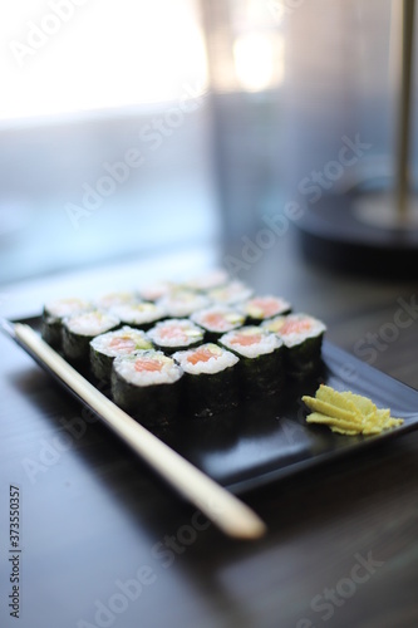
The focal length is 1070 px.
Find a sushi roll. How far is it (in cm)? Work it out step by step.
Location: (147, 386)
Opposite edges: (124, 356), (171, 420)
Span in pixels = √((171 - 124)² + (420 - 356)²) = 79 px
Actual span ≈ 3.2 cm
Depth = focal length · actual span / span in pixels = 1070 · 3.2 / 79 = 43.3 cm
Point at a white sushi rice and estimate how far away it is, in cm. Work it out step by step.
Location: (147, 376)
Opposite edges: (113, 366), (182, 372)
Span in pixels = √((182 - 113)² + (372 - 366)²) = 69 px
Actual span ≈ 2.8 cm
Depth = focal length · actual span / span in pixels = 1070 · 2.8 / 69 = 43.4 cm
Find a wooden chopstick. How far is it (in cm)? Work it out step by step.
Location: (151, 449)
Opposite edges: (13, 325), (259, 536)
Span in pixels = √((259 - 13)² + (536 - 325)²) = 324 px
Actual span ≈ 11.2 cm
Depth = focal length · actual span / span in pixels = 1070 · 11.2 / 324 = 37.0 cm
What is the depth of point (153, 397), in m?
0.43
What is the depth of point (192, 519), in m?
0.39
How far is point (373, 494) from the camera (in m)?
0.40
